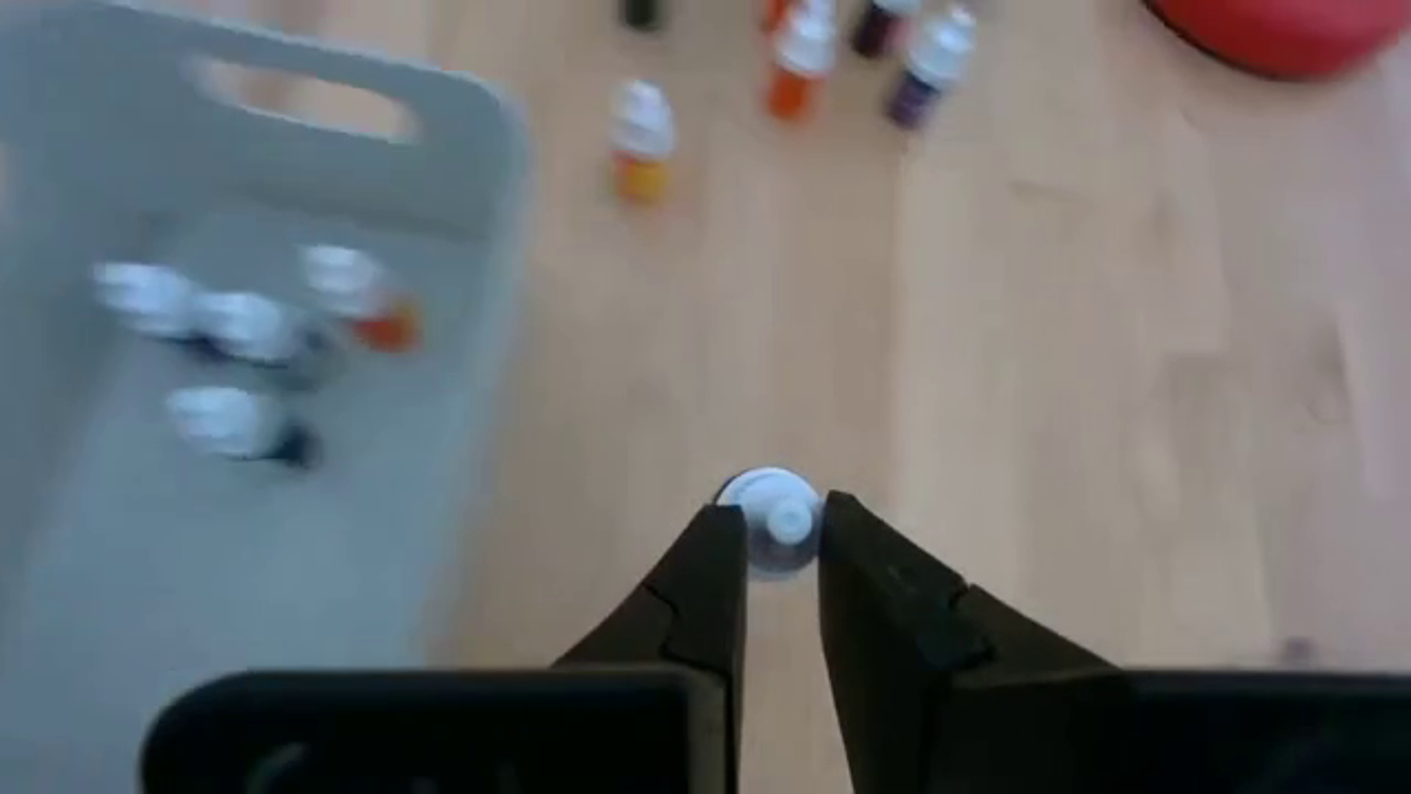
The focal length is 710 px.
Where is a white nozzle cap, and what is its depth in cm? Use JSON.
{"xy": [228, 420], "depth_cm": 18.8}
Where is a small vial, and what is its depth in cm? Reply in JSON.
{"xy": [644, 135], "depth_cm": 23.2}
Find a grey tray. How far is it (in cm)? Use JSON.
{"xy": [199, 565], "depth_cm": 20.5}
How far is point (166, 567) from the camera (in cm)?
20.4
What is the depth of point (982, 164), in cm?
28.7
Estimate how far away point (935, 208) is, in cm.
27.7
